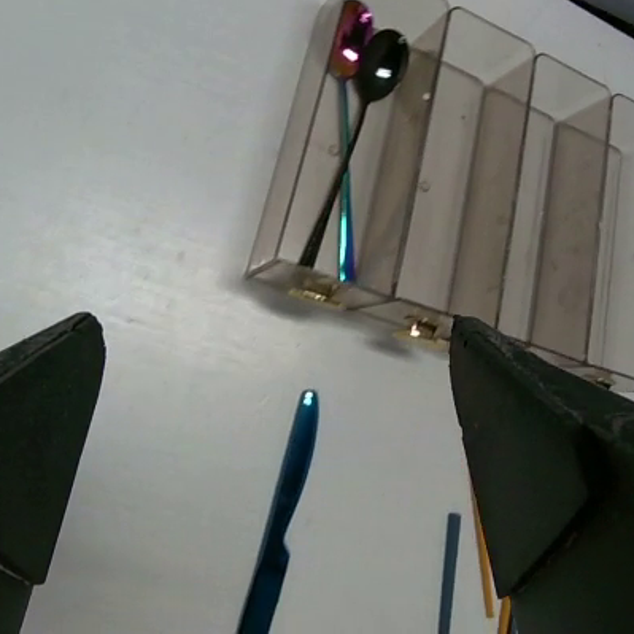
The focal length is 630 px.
### teleop check: sideways distance from claw to the red spoon located at <351, 30>? Report lengths in centimeters. Reply in plain English.
Probably 4.3cm right.

### Do we move right or left to line up with the dark spoon located at <386, 61>? Reply in plain English.
Confirmed: right.

### Approach-axis distance from fingertips to the red spoon located at <351, 30>, please. Report lengths in centimeters. Reply in plain English.
32.9cm more.

### How far does the arm still need to advance before the fingertips are even with the dark spoon located at <386, 61>? Report lengths in centimeters. Reply in plain English.
I'd say 32.2cm.

